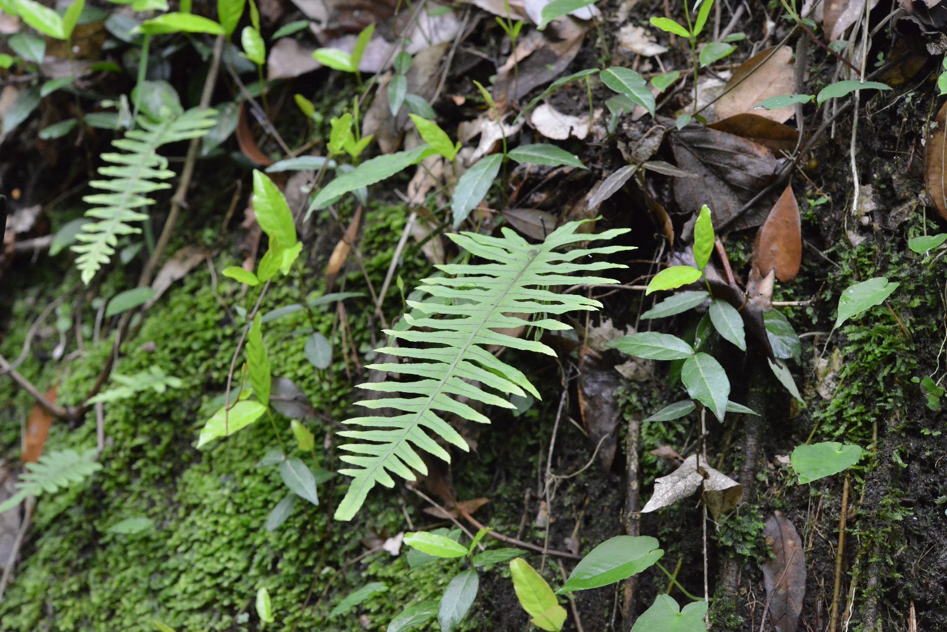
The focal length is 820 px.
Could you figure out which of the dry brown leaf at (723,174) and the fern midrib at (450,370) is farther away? The dry brown leaf.
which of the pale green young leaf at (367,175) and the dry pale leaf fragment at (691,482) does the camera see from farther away The pale green young leaf.
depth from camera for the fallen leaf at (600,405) Roughly 51.5cm.
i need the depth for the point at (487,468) Roughly 55.3cm.
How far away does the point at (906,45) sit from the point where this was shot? Roughly 48.6cm.
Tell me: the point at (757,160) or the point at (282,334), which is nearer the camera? The point at (757,160).
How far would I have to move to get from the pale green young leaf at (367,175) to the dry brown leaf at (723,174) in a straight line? Roughly 23.3cm.
